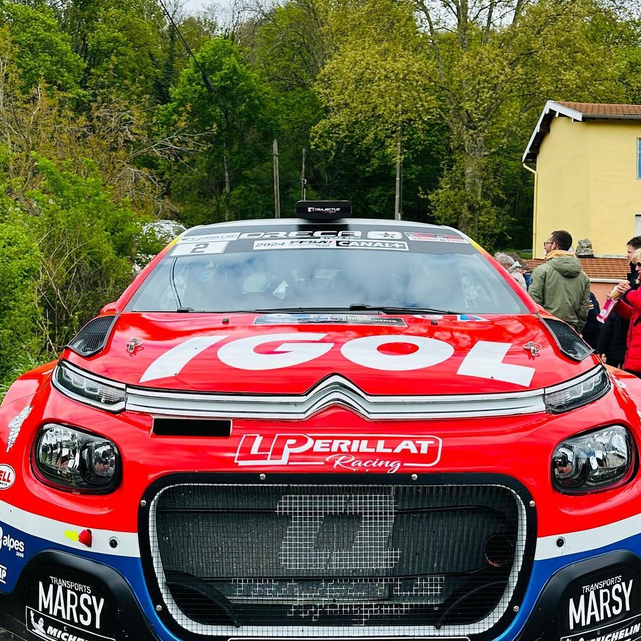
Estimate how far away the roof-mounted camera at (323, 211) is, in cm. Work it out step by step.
Edges: (295, 211), (352, 211)
Actual span ≈ 29.9 cm
Span in pixels = 352 - 295 = 57 px
Focal length ≈ 960 px
Distance from the camera = focal length × actual span / span in pixels = 960 × 29.9 / 57 = 503.6 cm
